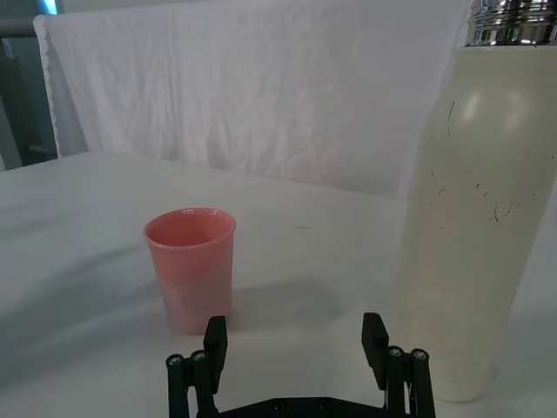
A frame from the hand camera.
<question>The surface at [295, 86] farther than the surface at [520, 128] by?</question>
<answer>467 millimetres</answer>
<question>I need to know: is the surface at [66, 314] nearer the camera than the surface at [152, 43] is? Return a boolean.</question>
<answer>true</answer>
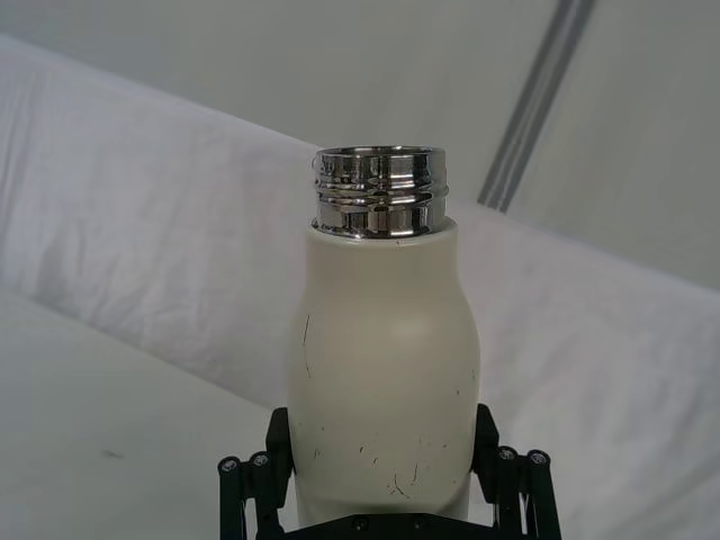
<question>The surface at [78, 479] farther than the surface at [314, 322] by?</question>
<answer>207 millimetres</answer>
<question>I need to know: is the surface at [167, 448] nearer the camera than the surface at [74, 187] is? Return a boolean.</question>
<answer>true</answer>
